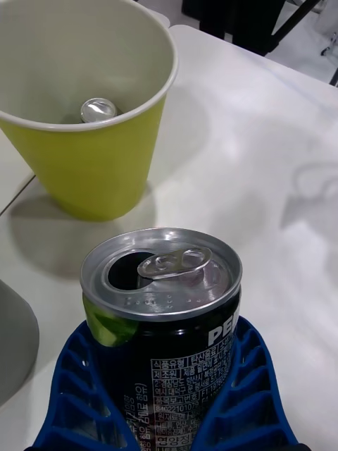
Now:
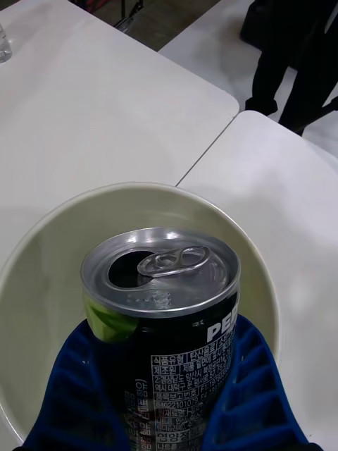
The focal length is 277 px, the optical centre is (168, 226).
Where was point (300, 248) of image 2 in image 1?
[231, 117]
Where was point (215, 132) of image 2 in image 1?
hidden
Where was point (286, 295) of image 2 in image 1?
[223, 150]
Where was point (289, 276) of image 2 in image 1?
[224, 137]
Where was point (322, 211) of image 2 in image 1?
[248, 91]
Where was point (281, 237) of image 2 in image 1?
[215, 111]
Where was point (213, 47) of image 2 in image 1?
hidden
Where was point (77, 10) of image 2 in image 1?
out of view
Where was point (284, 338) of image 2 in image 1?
[224, 178]
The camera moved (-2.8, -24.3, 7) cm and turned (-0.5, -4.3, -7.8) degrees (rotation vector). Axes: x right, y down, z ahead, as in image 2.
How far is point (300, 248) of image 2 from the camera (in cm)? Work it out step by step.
Match in image 1: (231, 117)
Lens distortion: small
Without the rotation = (231, 117) rotated by (0.5, 4.3, 7.8) degrees = (268, 123)
Disparity in y = 123 − 248 = -125 px
Pixels from centre = 123 − 226 = -103 px
Depth = (focal length × move down − pixels from centre × move ahead) ÷ disparity = (277 × (-24.3) − (-103) × 7) ÷ (-125) = (-6731.1 − (-721)) ÷ (-125) = -6010.1 ÷ (-125) = 48.1 cm
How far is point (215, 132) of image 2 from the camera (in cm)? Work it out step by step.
Match in image 1: hidden, so can't triangulate
Depth ≈ 56.6 cm
